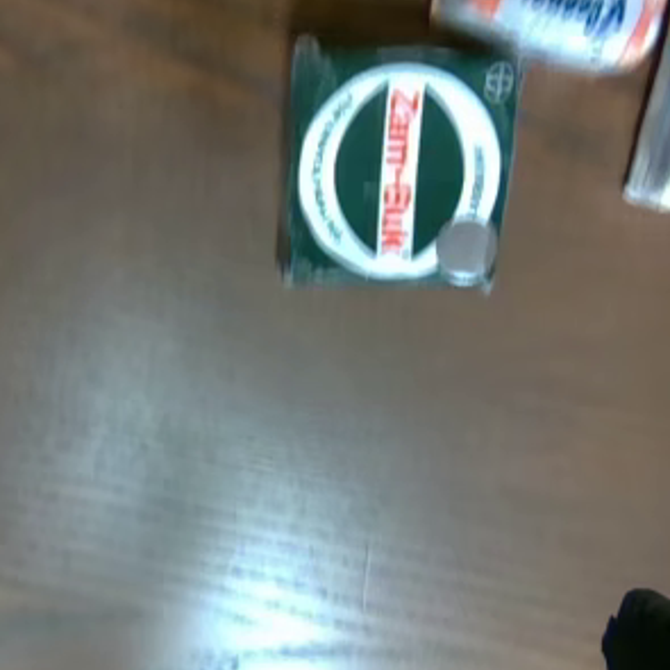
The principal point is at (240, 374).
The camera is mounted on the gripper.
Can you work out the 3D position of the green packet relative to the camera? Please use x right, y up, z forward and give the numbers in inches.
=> 1.7, 2.4, 7.9
